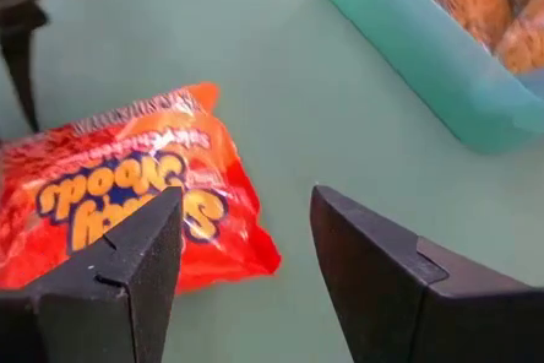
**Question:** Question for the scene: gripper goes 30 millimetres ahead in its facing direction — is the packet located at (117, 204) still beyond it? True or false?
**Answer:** true

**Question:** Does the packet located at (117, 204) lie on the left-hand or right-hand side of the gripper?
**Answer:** left

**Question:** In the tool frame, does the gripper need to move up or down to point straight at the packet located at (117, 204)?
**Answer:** down

